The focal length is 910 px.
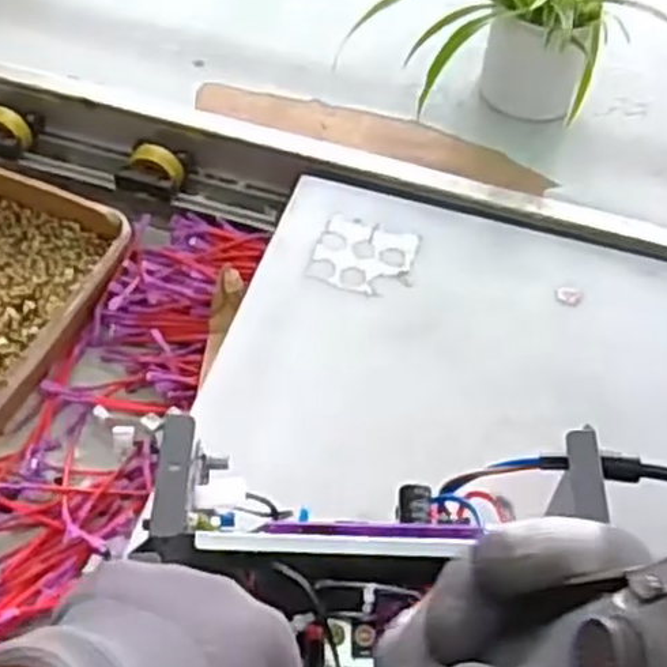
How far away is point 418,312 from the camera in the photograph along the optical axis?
0.680 metres

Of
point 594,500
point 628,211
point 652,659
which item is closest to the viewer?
point 652,659

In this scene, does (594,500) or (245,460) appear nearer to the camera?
(594,500)

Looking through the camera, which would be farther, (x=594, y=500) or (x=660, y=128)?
(x=660, y=128)

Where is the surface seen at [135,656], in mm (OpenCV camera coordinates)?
(-60, 98, 286)

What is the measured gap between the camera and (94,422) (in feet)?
2.272

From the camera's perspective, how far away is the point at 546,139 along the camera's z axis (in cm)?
80.6

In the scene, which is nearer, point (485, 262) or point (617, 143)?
point (485, 262)

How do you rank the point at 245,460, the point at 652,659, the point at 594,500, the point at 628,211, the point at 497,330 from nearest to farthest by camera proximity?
the point at 652,659, the point at 594,500, the point at 245,460, the point at 497,330, the point at 628,211

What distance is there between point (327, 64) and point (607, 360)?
0.379m

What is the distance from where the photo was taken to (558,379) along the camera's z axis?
2.095 feet

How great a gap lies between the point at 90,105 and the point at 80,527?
1.248 feet

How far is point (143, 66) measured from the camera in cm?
83.9

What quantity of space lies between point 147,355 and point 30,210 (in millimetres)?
180

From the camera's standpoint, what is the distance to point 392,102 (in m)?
0.794

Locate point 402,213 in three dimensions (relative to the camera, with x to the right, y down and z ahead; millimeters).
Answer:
(57, -100, 743)

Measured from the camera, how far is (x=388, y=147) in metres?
0.780

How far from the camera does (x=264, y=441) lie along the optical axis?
0.609 m

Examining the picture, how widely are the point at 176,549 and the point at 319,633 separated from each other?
7.1 cm

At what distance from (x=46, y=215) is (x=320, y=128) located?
0.246 metres

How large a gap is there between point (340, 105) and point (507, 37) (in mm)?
156

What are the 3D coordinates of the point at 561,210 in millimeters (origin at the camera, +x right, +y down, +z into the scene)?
(188, -102, 740)

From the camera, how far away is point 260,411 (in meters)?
0.624
